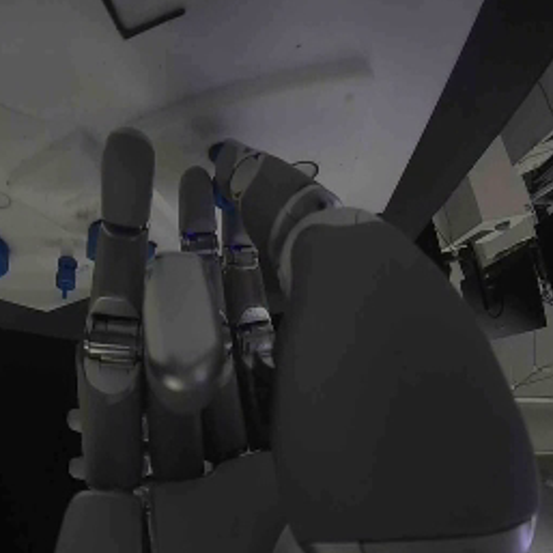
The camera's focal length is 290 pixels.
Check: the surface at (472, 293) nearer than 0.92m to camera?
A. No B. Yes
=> A
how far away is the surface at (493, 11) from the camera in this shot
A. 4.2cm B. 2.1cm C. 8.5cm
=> C
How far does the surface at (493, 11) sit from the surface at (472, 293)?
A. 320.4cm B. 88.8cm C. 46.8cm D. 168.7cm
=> D
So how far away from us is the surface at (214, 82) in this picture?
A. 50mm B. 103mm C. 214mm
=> B
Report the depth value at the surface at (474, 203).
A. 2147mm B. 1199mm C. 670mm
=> B
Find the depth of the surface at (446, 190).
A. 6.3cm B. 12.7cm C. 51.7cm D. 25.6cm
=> D
